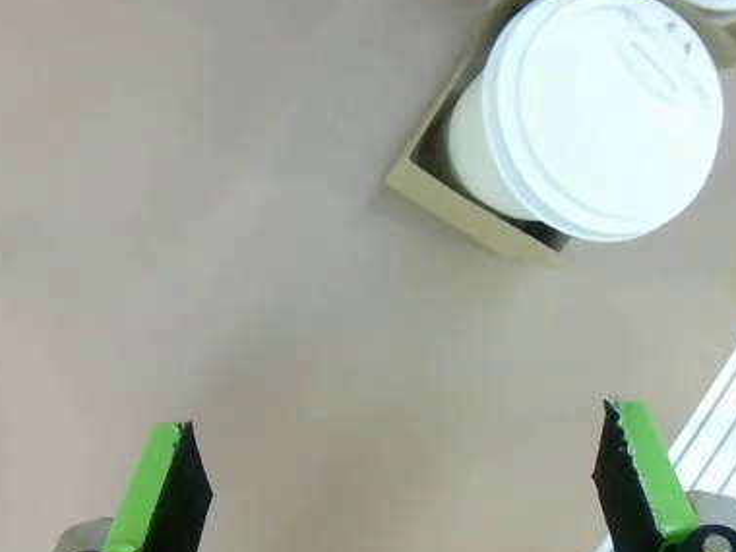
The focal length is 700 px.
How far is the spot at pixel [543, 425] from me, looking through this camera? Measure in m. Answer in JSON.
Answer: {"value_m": 0.399}
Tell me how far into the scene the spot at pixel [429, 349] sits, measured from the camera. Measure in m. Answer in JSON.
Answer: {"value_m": 0.392}
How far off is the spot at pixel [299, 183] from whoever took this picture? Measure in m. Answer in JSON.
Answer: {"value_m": 0.383}
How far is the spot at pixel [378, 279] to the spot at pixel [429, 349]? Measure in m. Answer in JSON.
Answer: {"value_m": 0.048}
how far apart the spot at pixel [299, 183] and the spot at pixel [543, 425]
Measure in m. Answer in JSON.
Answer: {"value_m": 0.199}
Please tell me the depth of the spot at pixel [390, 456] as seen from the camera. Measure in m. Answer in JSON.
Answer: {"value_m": 0.391}
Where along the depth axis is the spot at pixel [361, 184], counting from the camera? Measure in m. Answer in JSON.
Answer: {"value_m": 0.386}
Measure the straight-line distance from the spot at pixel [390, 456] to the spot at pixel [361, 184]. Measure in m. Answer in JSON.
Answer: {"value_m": 0.154}
